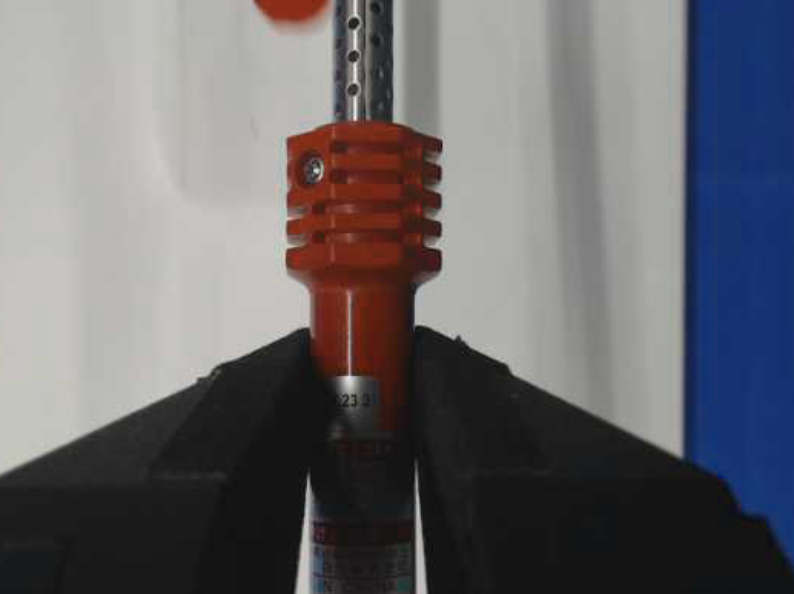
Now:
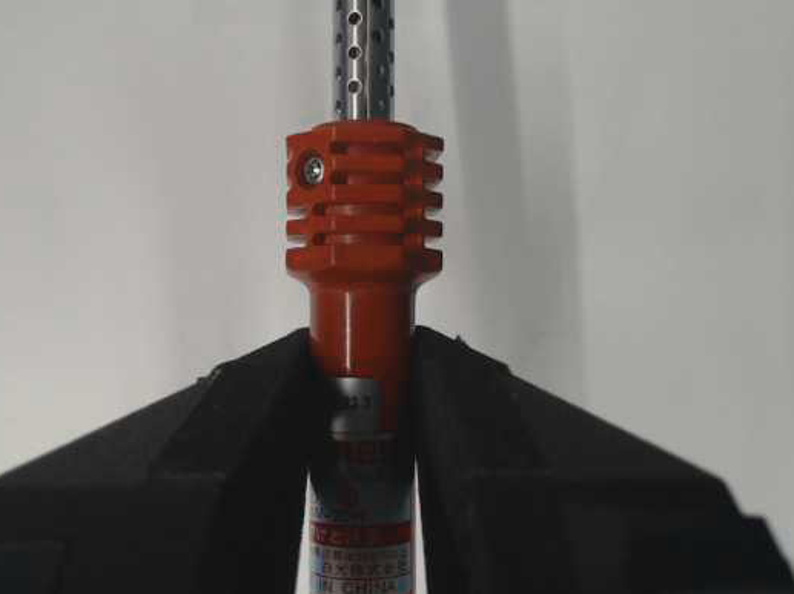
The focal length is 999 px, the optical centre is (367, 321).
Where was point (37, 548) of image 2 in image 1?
on the gripper
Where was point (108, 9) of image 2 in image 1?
[95, 238]
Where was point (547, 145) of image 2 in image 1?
hidden
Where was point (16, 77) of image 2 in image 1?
[20, 287]
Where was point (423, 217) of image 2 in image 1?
on the gripper
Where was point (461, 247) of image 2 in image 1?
hidden
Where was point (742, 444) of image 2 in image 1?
hidden
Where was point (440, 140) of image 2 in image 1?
on the gripper
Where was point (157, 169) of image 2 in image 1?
[126, 359]
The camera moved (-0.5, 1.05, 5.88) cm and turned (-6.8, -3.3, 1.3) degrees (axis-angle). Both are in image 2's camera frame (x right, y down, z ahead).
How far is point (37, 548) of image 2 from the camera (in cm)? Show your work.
In image 1: it moves with the camera, so can't triangulate
Estimated depth: about 7.2 cm
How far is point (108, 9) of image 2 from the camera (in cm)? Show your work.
In image 1: (95, 238)
Lens distortion: small
Without the rotation = (95, 238) rotated by (6.8, 3.3, -1.3) degrees = (149, 124)
Disparity in y = 124 - 9 = 115 px
Pixels from centre = 124 - 321 = -197 px
Depth = (focal length * move down - pixels from centre * move ahead) / disparity = (999 * 1.05 - (-197) * 5.88) / 115 = (1048.95 - (-1158.36)) / 115 = 2207.31 / 115 = 19.2 cm
